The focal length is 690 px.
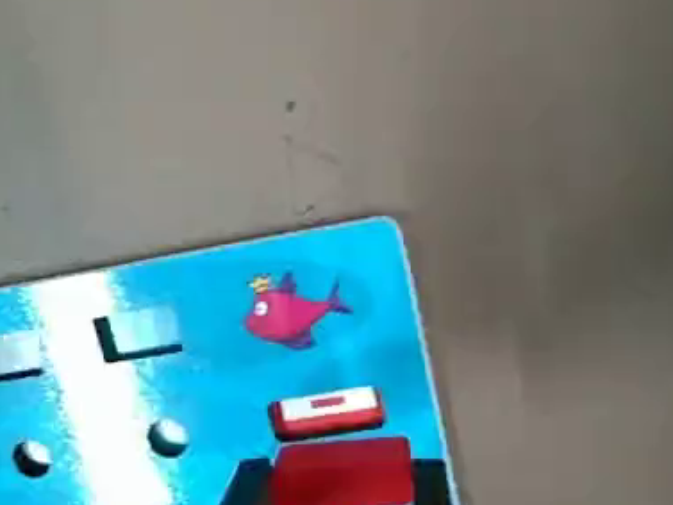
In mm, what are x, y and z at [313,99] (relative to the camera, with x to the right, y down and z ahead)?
(-6, -42, 188)

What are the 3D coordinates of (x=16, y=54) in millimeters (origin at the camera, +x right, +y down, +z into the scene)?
(-89, -56, 199)

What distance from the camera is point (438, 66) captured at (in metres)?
0.181

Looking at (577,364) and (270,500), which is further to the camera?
(577,364)

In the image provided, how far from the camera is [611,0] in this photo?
17.1 cm

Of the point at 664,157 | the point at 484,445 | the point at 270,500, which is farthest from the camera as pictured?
the point at 484,445

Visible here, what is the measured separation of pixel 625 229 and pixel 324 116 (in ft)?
0.286

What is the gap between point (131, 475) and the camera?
8.59 inches

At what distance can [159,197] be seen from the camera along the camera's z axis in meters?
0.201

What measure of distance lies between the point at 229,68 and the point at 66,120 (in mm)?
50

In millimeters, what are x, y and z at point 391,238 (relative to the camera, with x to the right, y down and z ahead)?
(16, -4, 190)

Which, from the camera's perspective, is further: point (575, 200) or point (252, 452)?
point (252, 452)

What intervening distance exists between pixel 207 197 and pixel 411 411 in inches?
3.33

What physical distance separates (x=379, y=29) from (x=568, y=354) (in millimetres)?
103

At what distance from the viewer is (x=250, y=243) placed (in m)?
0.197

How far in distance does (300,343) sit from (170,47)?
0.090 meters

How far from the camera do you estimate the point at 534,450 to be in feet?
0.651

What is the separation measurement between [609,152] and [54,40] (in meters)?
0.155

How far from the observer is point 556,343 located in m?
0.191

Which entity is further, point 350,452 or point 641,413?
point 641,413

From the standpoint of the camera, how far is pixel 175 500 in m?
0.217

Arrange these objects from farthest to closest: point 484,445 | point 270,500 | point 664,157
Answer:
point 484,445 → point 664,157 → point 270,500

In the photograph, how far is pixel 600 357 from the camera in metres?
0.190
